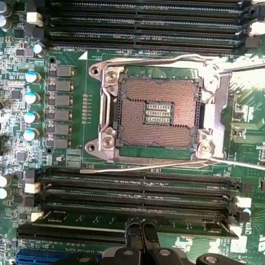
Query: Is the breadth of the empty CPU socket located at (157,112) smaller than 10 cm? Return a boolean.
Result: True
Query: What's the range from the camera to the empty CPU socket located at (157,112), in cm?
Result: 19.4 cm.
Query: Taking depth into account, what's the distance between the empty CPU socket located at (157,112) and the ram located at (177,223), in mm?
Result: 81 mm.
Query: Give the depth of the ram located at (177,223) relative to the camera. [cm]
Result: 19.2 cm.
